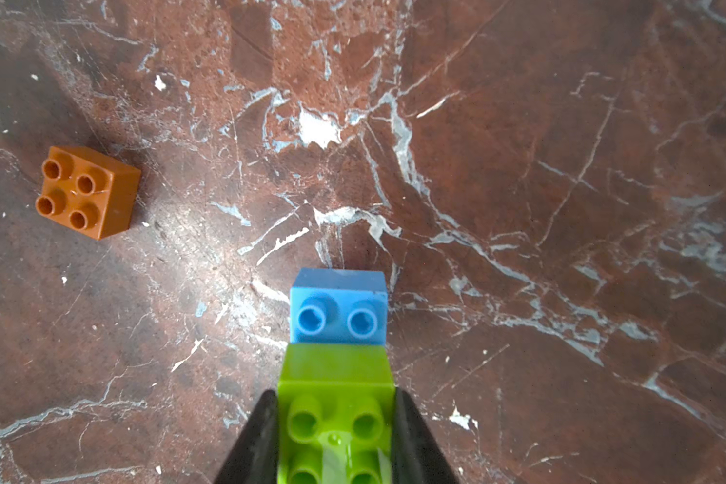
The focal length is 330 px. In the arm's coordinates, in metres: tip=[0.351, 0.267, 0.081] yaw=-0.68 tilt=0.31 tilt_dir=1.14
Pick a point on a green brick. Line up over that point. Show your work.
Green brick: at (335, 368)
Going straight down, the gripper lands at: (334, 404)
Error right in the image ≈ 0.000 m
Error up in the image ≈ 0.011 m
Image right, in the arm's axes = (cos(yaw), sin(yaw)) = (cos(-0.68), sin(-0.68)) = (0.778, -0.629)
Image up, in the arm's axes = (-sin(yaw), cos(yaw)) = (0.629, 0.778)
Move = error right × image right + error up × image up = 0.000 × (0.778, -0.629) + 0.011 × (0.629, 0.778) = (0.007, 0.009) m
New position = tip + move = (0.351, 0.267) + (0.007, 0.009) = (0.358, 0.276) m
Length of the move = √(0.007² + 0.009²) = 0.011 m
Already lined up (within 0.02 m)? 0.011 < 0.02, so yes
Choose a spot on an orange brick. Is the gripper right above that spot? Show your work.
Orange brick: at (88, 193)
Going straight down, the gripper lands at: (334, 404)
Error right in the image ≈ -0.113 m
Error up in the image ≈ 0.050 m
Image right, in the arm's axes = (cos(yaw), sin(yaw)) = (cos(-0.68), sin(-0.68)) = (0.778, -0.629)
Image up, in the arm's axes = (-sin(yaw), cos(yaw)) = (0.629, 0.778)
Move = error right × image right + error up × image up = -0.113 × (0.778, -0.629) + 0.050 × (0.629, 0.778) = (-0.056, 0.110) m
New position = tip + move = (0.351, 0.267) + (-0.056, 0.110) = (0.295, 0.377) m
Length of the move = √((-0.056)² + 0.110²) = 0.123 m
Lined up (within 0.02 m)? 0.123 ≥ 0.02, so no
